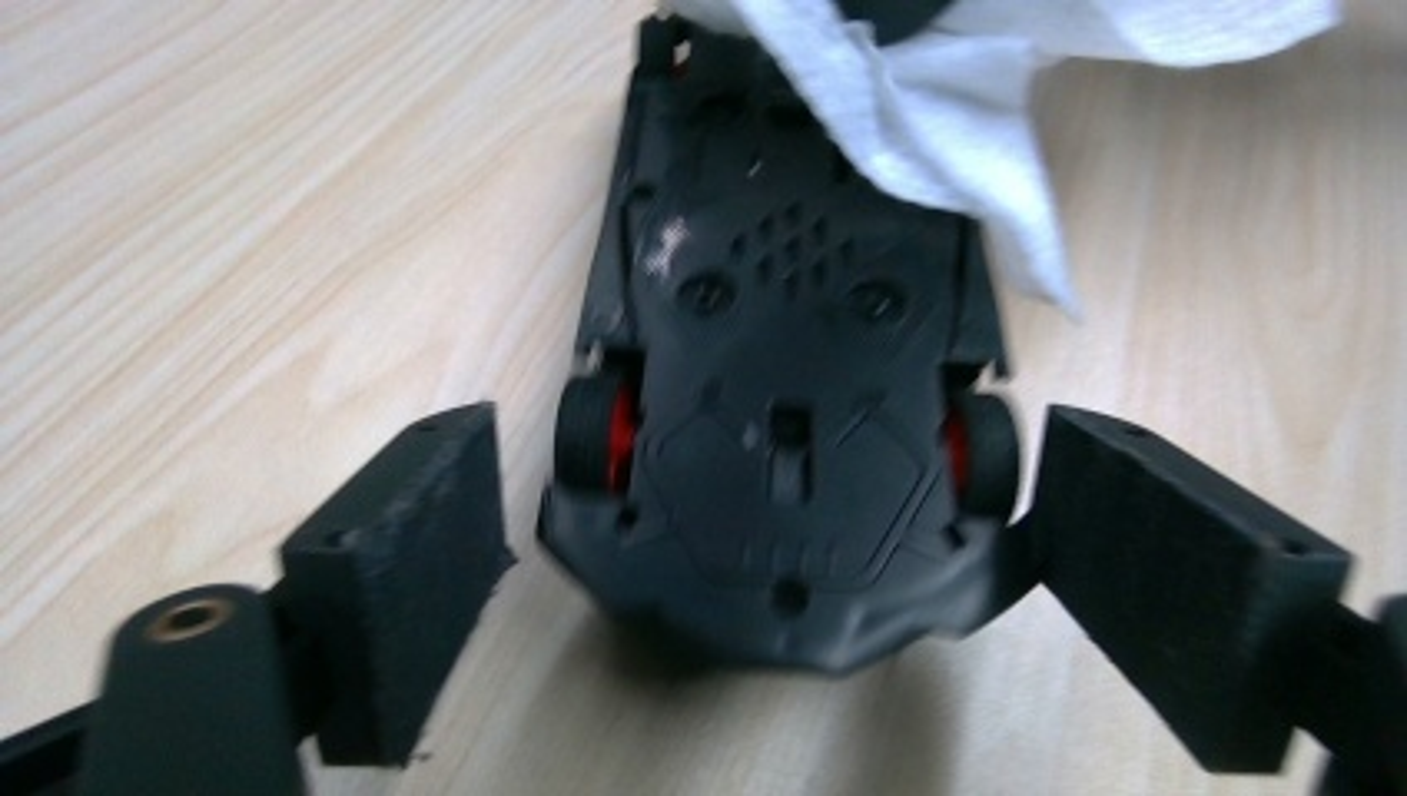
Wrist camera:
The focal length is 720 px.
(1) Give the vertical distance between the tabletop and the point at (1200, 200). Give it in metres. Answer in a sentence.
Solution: The point at (1200, 200) is 0.000 metres above the tabletop.
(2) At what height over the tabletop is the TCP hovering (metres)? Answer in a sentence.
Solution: To bring its tips level with the tabletop, the hand must descend 0.022 metres.
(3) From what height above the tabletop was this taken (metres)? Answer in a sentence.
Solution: The camera is 0.122 metres above the tabletop.
